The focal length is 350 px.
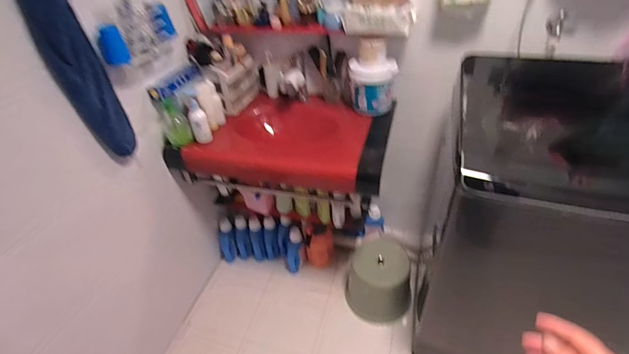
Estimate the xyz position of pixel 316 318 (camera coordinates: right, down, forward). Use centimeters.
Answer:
(0.8, 63.4, 154.9)

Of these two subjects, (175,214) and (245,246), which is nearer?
(175,214)

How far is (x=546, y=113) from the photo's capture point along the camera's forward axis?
125.2cm

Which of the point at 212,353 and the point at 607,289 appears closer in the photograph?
the point at 607,289

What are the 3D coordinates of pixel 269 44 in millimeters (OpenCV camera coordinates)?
(-168, -497, 1299)

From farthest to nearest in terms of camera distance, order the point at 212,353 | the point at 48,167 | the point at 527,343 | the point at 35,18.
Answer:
the point at 212,353 > the point at 48,167 > the point at 35,18 > the point at 527,343

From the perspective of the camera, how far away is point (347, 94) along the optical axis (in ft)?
4.415

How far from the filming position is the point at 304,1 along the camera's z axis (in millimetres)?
1166

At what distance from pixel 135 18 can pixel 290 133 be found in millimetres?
626

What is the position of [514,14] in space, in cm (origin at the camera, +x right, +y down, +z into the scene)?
(59.2, -48.0, 102.2)

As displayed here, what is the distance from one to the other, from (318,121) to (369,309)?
2.769ft

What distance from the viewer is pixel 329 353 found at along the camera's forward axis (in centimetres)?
145.1

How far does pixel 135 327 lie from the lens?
50.07 inches

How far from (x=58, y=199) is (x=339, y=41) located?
100.1 centimetres

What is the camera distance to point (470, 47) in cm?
116.3

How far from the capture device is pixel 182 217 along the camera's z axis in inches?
54.69

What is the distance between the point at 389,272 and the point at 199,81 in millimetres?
1037

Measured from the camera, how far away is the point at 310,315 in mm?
1556

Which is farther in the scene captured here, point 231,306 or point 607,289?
point 231,306

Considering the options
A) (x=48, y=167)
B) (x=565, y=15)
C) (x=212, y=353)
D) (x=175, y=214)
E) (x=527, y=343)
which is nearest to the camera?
(x=527, y=343)

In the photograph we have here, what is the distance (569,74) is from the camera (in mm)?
1164

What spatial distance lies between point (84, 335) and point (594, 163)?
1843mm

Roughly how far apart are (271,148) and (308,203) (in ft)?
0.860
